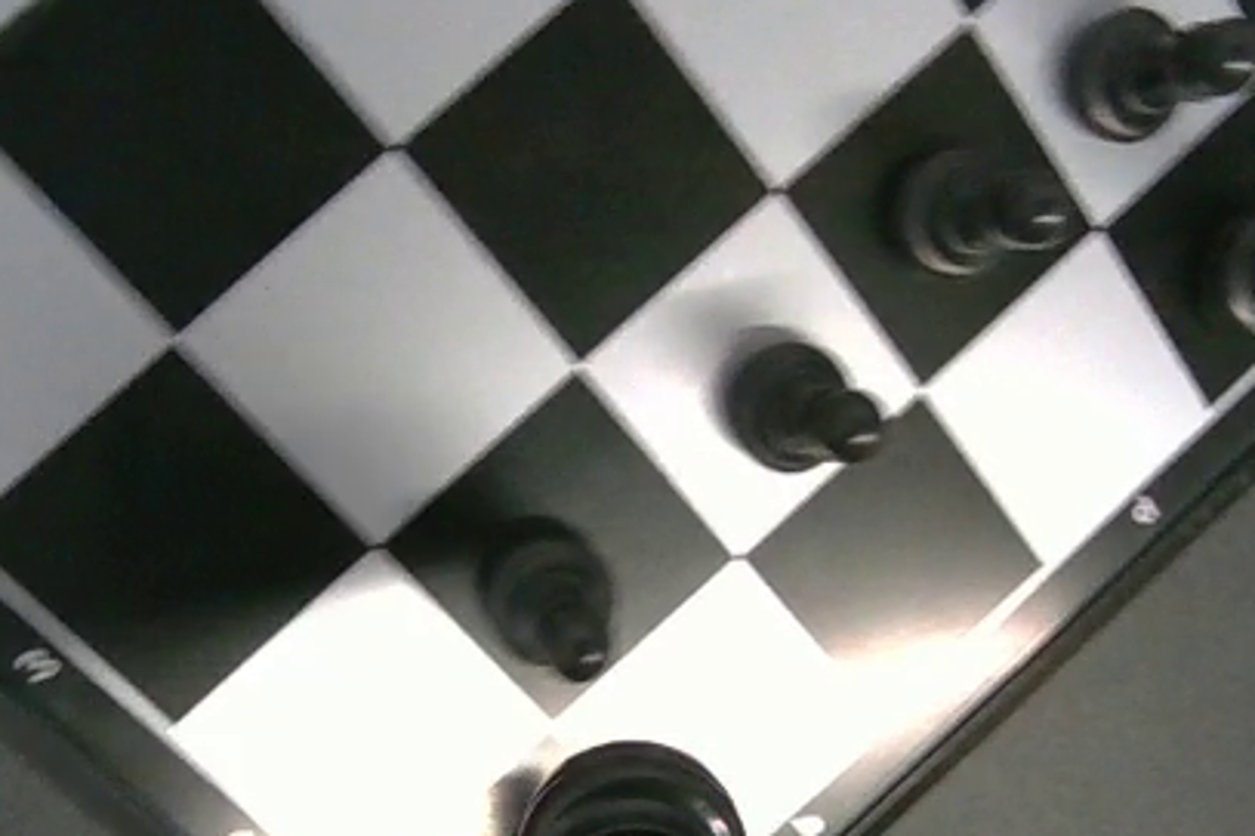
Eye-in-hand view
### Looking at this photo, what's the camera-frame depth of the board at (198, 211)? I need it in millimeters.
127 mm.

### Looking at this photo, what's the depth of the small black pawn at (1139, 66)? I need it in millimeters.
141 mm.

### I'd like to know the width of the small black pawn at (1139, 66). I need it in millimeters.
21 mm.

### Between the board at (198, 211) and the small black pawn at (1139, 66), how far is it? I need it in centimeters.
10.9 cm.

